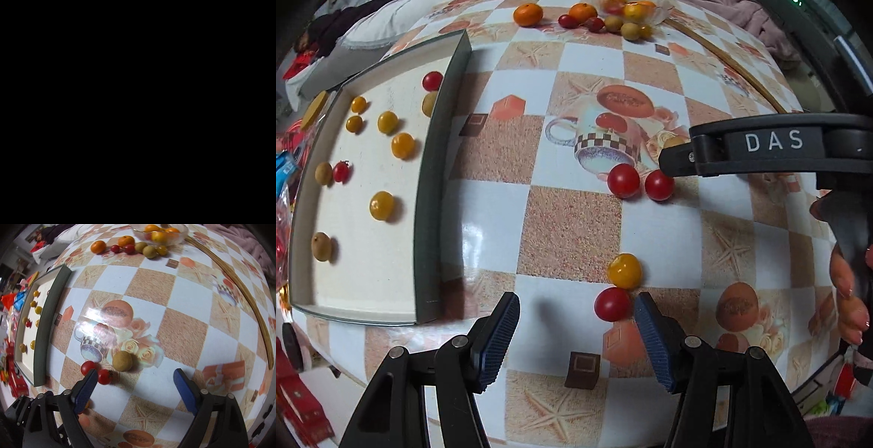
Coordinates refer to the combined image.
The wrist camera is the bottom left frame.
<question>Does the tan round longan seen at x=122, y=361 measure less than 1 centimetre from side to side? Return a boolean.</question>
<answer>False</answer>
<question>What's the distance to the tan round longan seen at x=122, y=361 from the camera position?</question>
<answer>It's roughly 12.1 centimetres from the lens.</answer>
